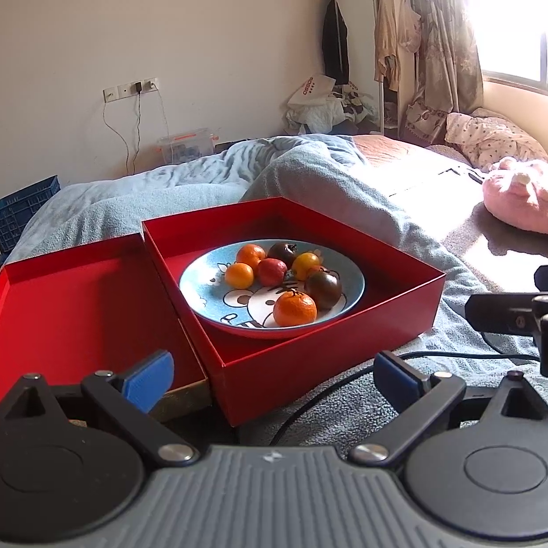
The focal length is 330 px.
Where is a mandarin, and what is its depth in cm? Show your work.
Location: (294, 308)
Endpoints: (273, 310), (316, 307)
Size in the image = √((316 - 273)² + (310 - 307)²) = 43 px
Actual size ≈ 4.1 cm
Depth = focal length · actual size / size in the image = 330 · 4.1 / 43 = 31.5 cm
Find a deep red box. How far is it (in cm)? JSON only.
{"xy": [319, 358], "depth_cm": 24.5}
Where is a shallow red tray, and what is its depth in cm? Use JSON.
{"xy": [67, 310], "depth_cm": 35.9}
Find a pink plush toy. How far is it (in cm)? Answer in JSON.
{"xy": [540, 208], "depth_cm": 62.7}
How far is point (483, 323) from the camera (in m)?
0.13
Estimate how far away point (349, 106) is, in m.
2.22
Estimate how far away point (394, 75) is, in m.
1.83
